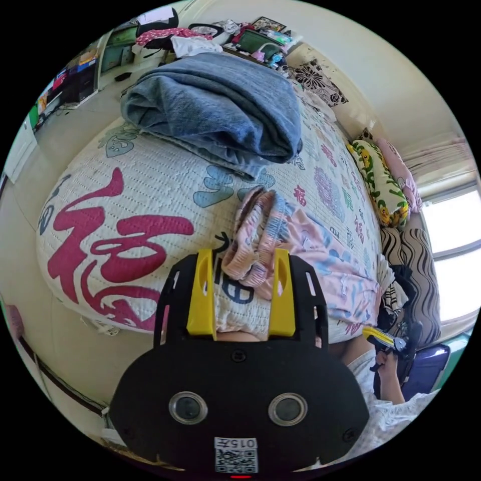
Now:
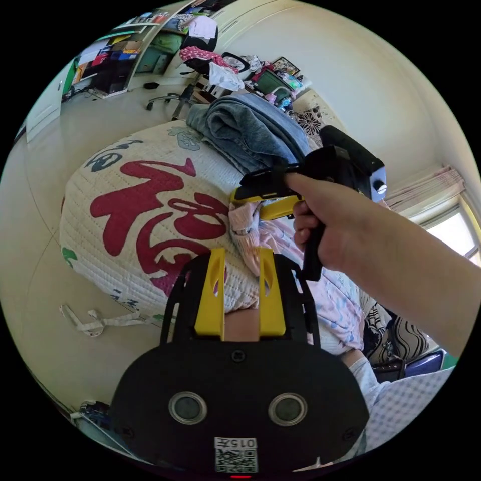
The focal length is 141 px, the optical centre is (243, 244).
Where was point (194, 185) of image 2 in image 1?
[119, 209]
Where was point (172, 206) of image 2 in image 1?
[94, 253]
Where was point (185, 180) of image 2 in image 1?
[107, 208]
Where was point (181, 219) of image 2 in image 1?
[106, 264]
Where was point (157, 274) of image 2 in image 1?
[109, 315]
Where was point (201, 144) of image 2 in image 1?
[138, 138]
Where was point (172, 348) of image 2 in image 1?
on the gripper
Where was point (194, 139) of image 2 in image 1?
[127, 137]
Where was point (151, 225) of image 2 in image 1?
[84, 279]
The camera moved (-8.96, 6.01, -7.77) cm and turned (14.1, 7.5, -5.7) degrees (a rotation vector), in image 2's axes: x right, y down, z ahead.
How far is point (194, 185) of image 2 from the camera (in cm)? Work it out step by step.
In image 1: (119, 209)
Lens distortion: too large to triangulate
Depth: about 19.3 cm
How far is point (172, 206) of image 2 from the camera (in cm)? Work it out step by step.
In image 1: (94, 253)
Lens distortion: too large to triangulate
Depth: about 15.6 cm
